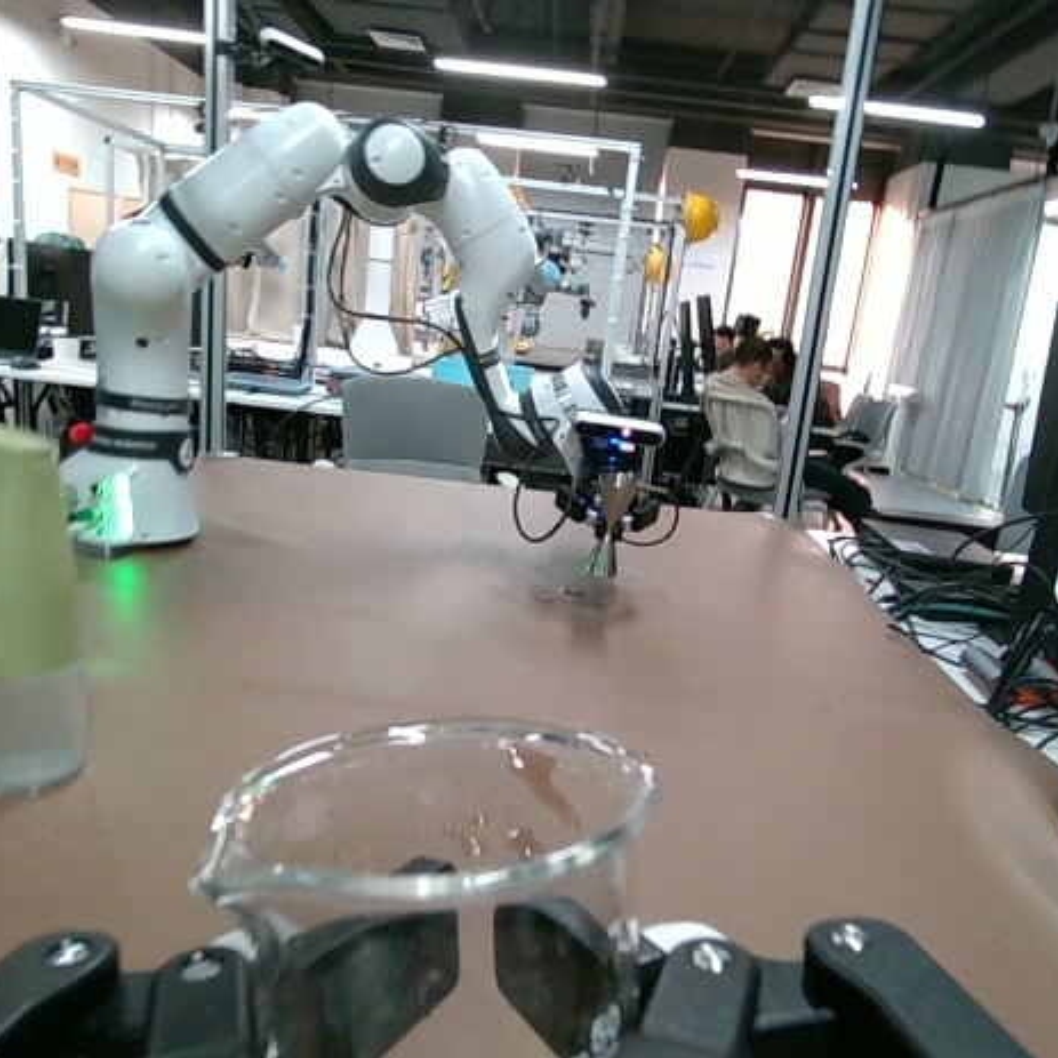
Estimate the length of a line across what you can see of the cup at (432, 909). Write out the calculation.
True size ~ 4.6 cm
Edges: (231, 909), (627, 909)
Size in pixels = 627 - 231 = 396 px
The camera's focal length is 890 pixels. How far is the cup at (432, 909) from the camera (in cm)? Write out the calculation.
Distance from the camera = focal length * true size / size in pixels = 890 * 4.6 / 396 = 10.3 cm
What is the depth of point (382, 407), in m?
2.65
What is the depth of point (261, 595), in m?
1.01
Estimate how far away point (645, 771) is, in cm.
13.7
